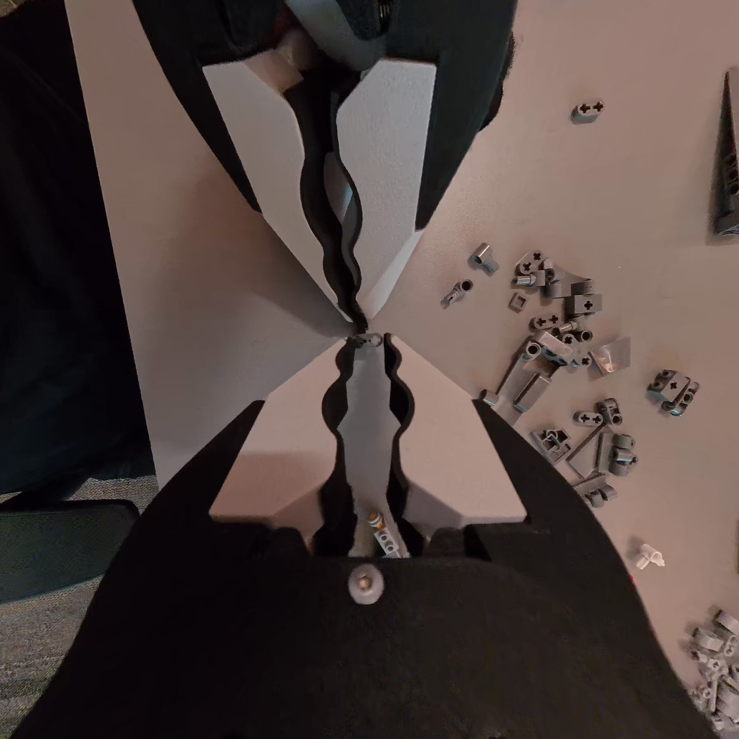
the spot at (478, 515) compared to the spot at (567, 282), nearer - The spot at (478, 515)
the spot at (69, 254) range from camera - 174 millimetres
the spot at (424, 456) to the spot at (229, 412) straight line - 127 millimetres
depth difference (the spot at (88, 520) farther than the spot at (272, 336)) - 132 millimetres
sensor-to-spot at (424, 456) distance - 76 millimetres
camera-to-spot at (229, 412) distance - 167 millimetres
